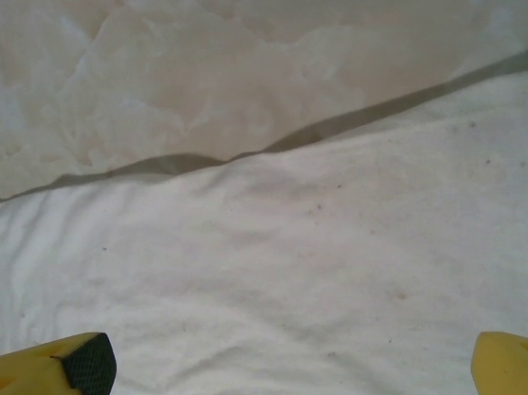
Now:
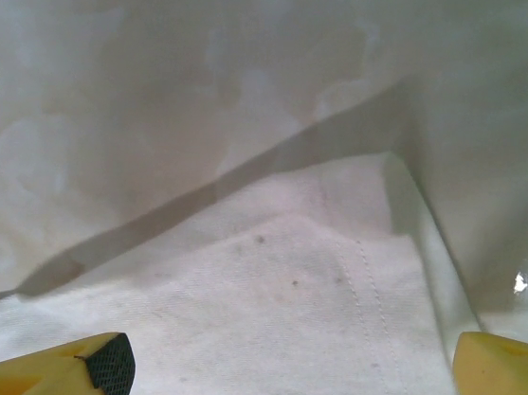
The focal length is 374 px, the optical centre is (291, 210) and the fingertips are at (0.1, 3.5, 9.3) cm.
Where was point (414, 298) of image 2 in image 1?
out of view
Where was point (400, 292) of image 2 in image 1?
out of view
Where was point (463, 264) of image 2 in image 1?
out of view
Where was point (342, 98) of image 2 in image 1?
out of view
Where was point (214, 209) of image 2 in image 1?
[447, 97]
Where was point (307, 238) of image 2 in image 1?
[508, 128]
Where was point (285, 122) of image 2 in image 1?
[513, 45]
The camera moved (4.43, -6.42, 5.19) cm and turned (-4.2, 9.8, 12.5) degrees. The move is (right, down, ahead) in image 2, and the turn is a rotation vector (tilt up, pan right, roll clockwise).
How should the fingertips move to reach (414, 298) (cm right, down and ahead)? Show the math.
Match in image 1: out of view, so can't triangulate
Estimated depth: about 9.9 cm
Right of the camera = (x - centre x) * depth / focal length = (414 - 291) * 9.9 / 374 = 3.3 cm
Down from the camera = (y - centre y) * depth / focal length = (298 - 210) * 9.9 / 374 = 2.3 cm
Offset = (right, down, depth) - fingertips = (3.3, 2.3, 9.9) - (0.1, 3.5, 9.3) = (3.2, -1.2, 0.6) cm
Between the fingers? maybe
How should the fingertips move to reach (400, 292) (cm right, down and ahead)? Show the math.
Match in image 1: out of view, so can't triangulate
Estimated depth: about 9.9 cm
Right of the camera = (x - centre x) * depth / focal length = (400 - 291) * 9.9 / 374 = 2.9 cm
Down from the camera = (y - centre y) * depth / focal length = (292 - 210) * 9.9 / 374 = 2.2 cm
Offset = (right, down, depth) - fingertips = (2.9, 2.2, 9.9) - (0.1, 3.5, 9.3) = (2.8, -1.3, 0.6) cm
Between the fingers? maybe
